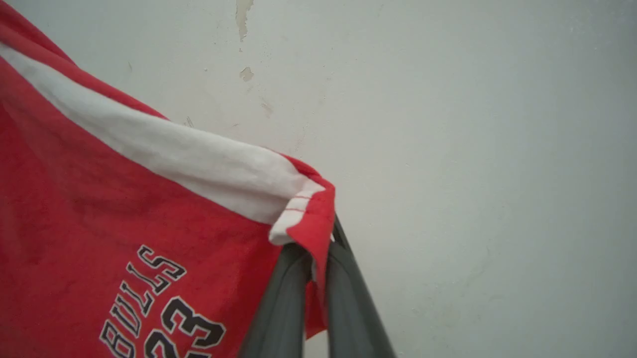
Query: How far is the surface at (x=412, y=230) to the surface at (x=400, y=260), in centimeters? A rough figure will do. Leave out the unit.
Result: 4
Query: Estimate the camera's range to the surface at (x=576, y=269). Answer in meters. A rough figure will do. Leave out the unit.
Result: 0.25
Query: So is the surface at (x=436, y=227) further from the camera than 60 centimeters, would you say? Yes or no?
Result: No
